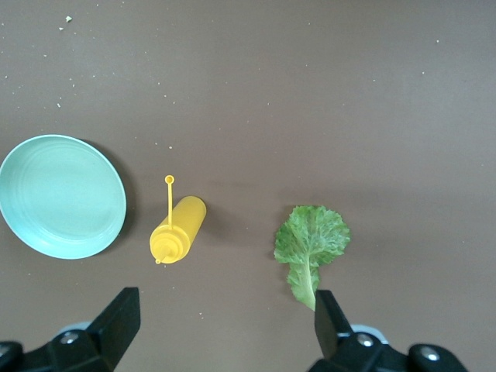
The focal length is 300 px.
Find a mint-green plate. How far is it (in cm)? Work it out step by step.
Pixel: (63, 195)
Opposite edges: (63, 136), (63, 258)
Apparent span = 258 − 136 = 122 px
Actual span ≈ 19.8 cm
Distance from the camera = focal length × actual span / apparent span = 300 × 19.8 / 122 = 48.7 cm
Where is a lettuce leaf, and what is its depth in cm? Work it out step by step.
Pixel: (312, 238)
Opposite edges: (289, 283), (327, 209)
Apparent span = √((327 − 289)² + (283 − 209)²) = 83 px
Actual span ≈ 13.5 cm
Distance from the camera = focal length × actual span / apparent span = 300 × 13.5 / 83 = 48.8 cm
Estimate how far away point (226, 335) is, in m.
0.542
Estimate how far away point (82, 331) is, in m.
0.113
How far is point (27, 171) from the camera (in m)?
0.467
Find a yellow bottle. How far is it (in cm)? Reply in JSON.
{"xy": [171, 240], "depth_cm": 33.8}
